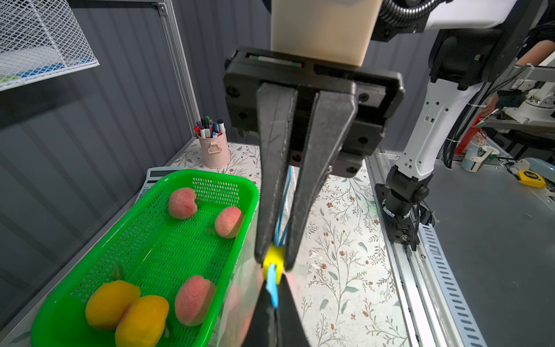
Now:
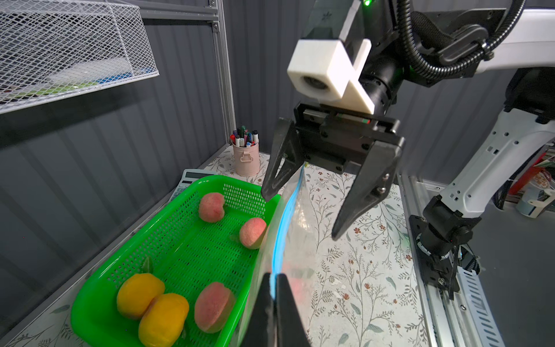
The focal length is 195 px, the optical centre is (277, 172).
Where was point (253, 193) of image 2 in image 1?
[225, 183]
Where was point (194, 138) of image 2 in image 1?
[155, 134]
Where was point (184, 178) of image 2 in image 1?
[149, 178]
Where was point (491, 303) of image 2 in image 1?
[445, 249]
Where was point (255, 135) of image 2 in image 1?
[221, 124]
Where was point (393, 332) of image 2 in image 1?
[367, 289]
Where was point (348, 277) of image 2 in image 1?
[324, 248]
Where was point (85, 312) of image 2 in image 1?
[48, 333]
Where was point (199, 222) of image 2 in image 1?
[171, 221]
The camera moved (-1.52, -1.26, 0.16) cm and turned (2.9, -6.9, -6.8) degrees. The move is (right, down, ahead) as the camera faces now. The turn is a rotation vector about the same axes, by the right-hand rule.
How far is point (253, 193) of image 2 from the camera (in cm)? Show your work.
Same point in image 1: (225, 183)
Lens distortion: small
Without the rotation = (225, 183) rotated by (-2.9, 6.9, 6.8) degrees = (248, 188)
Disparity in x = 248 - 253 = -5 px, too small to triangulate
Depth ≈ 52.7 cm
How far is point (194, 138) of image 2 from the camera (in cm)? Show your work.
Same point in image 1: (155, 134)
Lens distortion: small
Without the rotation = (155, 134) rotated by (-2.9, 6.9, 6.8) degrees = (191, 134)
Disparity in y = 134 - 138 = -4 px, too small to triangulate
Depth ≈ 71.7 cm
